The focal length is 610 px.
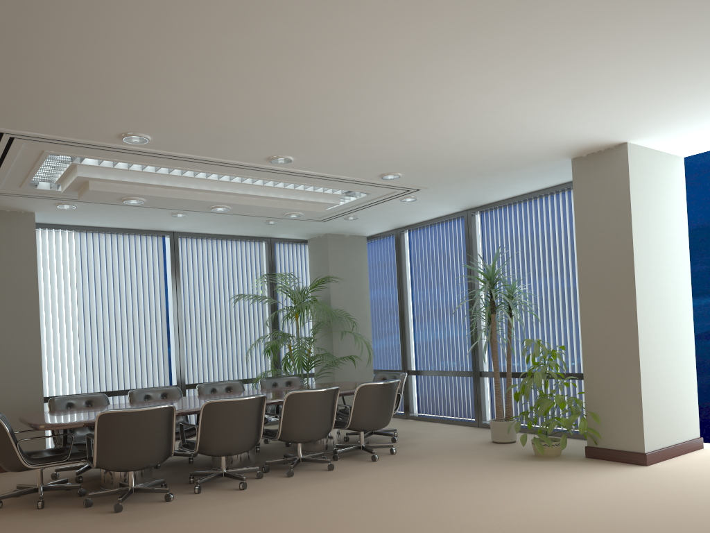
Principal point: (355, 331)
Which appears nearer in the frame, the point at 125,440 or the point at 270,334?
the point at 125,440

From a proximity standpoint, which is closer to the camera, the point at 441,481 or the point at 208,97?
the point at 208,97

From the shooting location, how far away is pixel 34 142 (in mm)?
4885

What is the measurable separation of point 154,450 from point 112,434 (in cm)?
38

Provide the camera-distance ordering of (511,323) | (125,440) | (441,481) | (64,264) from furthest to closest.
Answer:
(64,264)
(511,323)
(441,481)
(125,440)

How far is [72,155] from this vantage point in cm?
528

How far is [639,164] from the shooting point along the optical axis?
586 cm

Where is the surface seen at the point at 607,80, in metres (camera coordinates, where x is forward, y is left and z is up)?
(4.28, -1.77, 1.75)

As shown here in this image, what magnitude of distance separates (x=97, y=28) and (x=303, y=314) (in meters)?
6.89

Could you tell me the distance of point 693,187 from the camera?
28.4 meters

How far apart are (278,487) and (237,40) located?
376cm

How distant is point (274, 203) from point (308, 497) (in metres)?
3.37

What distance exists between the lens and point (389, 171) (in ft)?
20.9

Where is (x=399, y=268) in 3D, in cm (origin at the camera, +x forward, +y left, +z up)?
(976, -70, 101)

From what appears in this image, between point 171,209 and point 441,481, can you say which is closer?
point 441,481

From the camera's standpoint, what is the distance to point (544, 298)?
25.1 ft

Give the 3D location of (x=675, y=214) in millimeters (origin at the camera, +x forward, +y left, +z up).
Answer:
(6244, -3275, 1199)

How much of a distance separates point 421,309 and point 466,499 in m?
4.98

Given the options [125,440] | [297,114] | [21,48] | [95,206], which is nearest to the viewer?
[21,48]

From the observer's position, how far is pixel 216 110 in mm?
4456

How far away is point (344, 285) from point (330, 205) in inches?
110

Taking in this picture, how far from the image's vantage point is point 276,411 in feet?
25.5

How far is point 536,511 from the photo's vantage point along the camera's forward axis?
14.7 ft
